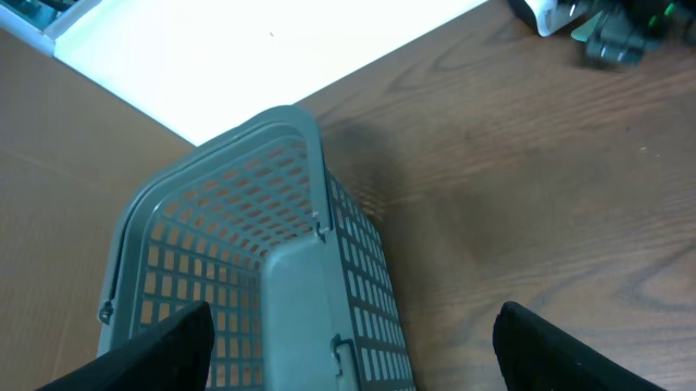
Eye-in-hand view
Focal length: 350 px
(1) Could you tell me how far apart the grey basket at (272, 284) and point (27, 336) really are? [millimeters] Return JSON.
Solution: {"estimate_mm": 330}
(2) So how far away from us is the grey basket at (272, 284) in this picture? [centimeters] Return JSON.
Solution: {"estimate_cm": 61.5}
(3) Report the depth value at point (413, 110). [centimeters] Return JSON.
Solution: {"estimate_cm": 65.0}
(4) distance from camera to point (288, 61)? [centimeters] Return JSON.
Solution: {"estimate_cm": 72.6}
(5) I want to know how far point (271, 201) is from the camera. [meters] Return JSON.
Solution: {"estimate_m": 0.509}
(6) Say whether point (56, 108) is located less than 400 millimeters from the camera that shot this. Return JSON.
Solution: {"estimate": false}
